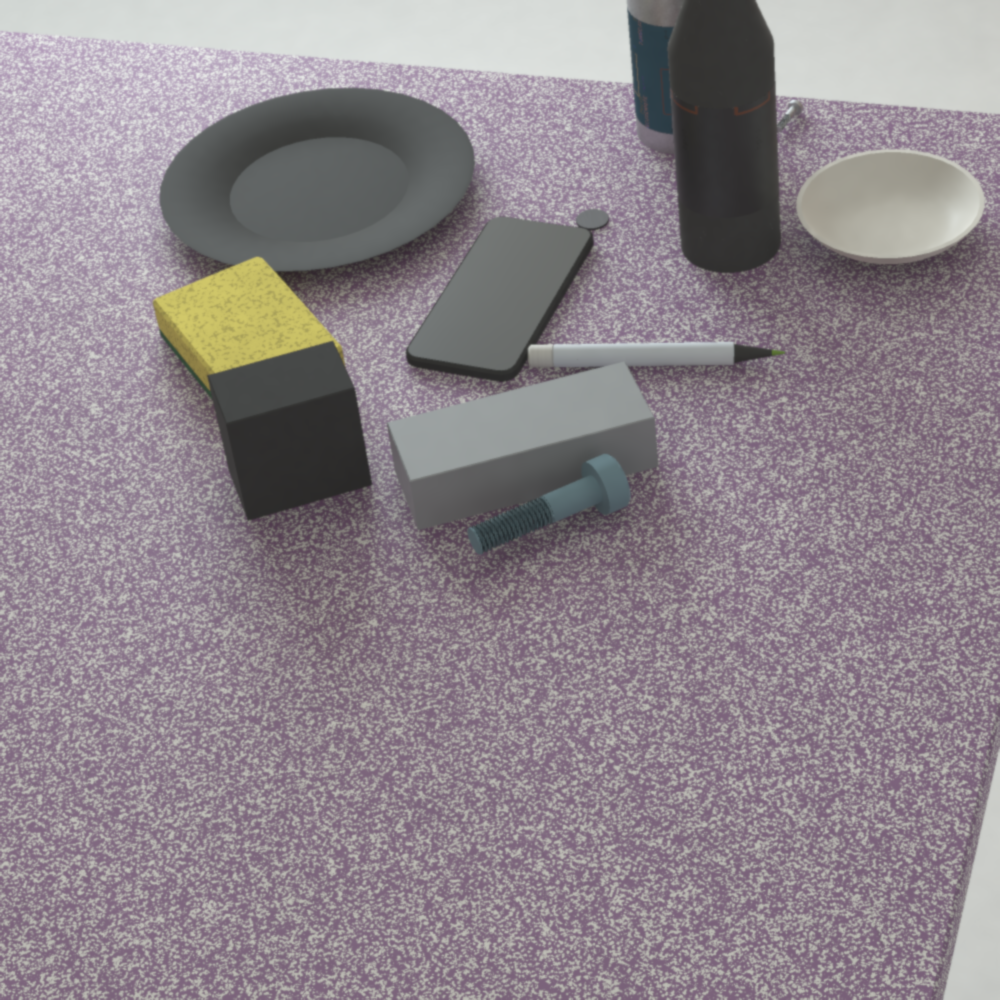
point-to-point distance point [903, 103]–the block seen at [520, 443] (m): 2.0
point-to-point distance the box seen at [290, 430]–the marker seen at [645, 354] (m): 0.2
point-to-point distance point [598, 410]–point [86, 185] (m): 0.5
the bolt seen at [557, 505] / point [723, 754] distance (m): 0.2
